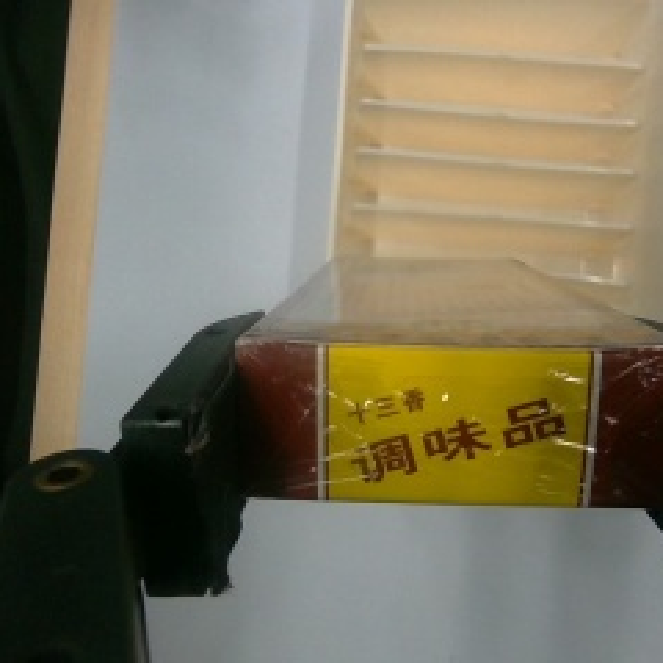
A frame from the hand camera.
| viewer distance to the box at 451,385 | 0.08m. |
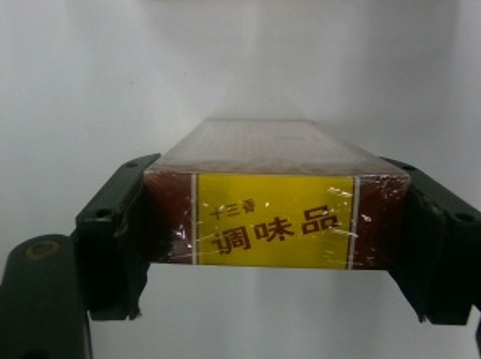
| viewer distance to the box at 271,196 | 0.08m. |
